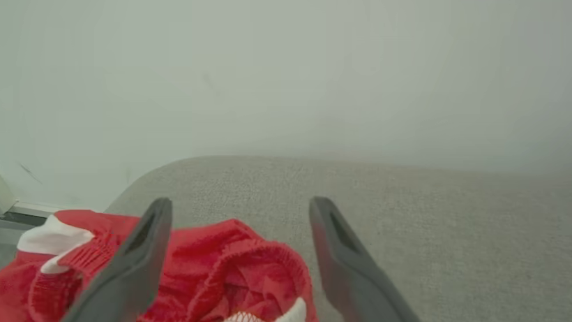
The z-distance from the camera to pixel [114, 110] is 47.6 centimeters.
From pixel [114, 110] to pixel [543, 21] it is 50.4 centimeters.
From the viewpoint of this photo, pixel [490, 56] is 36.6 centimeters away.
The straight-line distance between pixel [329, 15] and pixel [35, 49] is 40.8 centimeters.
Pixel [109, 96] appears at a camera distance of 46.5 centimeters.
